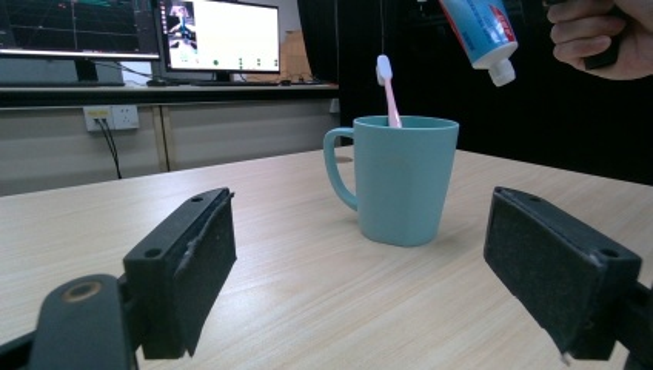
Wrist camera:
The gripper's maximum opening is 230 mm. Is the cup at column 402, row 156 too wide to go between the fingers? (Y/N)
N
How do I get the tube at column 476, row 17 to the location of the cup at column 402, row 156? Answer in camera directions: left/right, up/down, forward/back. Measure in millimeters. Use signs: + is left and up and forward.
[+68, -118, -25]
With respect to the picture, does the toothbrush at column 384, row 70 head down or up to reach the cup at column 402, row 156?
down
